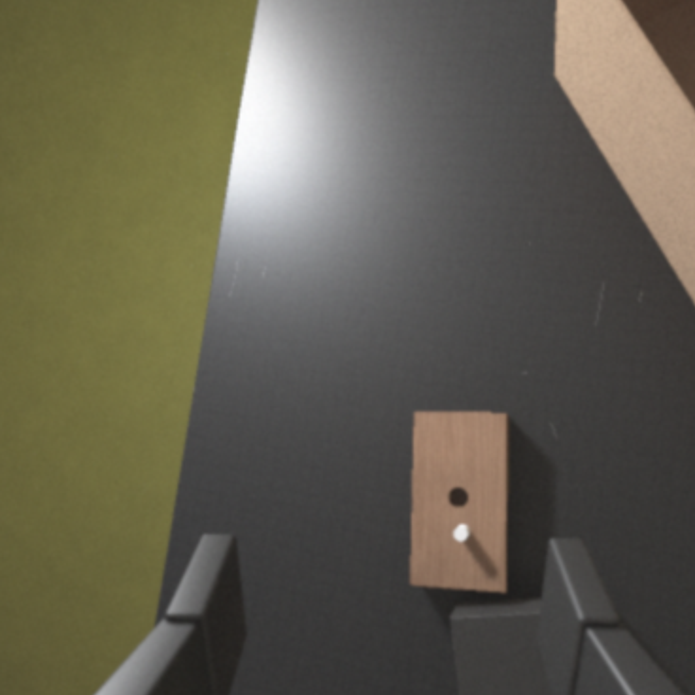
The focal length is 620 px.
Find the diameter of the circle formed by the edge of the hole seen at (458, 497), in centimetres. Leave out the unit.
1.3
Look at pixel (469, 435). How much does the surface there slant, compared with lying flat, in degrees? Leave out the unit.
0
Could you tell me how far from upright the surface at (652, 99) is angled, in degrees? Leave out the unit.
0
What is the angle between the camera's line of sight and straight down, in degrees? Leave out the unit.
21
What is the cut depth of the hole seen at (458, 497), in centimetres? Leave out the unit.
1.6
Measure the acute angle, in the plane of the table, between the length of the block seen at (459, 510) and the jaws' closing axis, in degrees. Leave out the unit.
89
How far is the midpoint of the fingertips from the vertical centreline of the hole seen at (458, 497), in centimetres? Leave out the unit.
2.3
